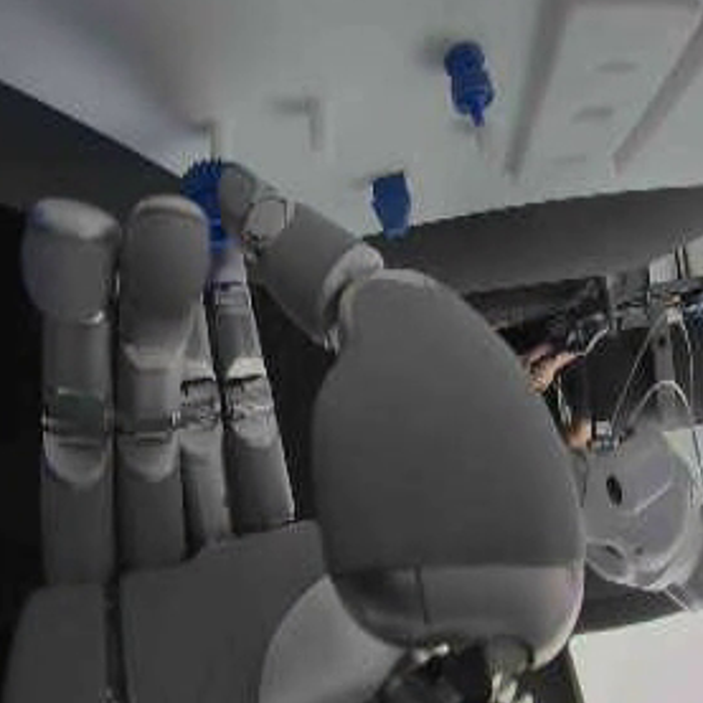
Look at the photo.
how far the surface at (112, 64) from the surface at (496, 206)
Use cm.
It comes to 23.4 centimeters.
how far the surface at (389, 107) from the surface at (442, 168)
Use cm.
It comes to 6.2 centimeters.
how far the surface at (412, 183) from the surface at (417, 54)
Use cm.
It comes to 9.3 centimeters.
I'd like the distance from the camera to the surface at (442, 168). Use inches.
Maybe 6.9 inches.
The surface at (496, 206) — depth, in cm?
Close to 22.7 centimeters.
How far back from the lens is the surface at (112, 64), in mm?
About 73 millimeters.
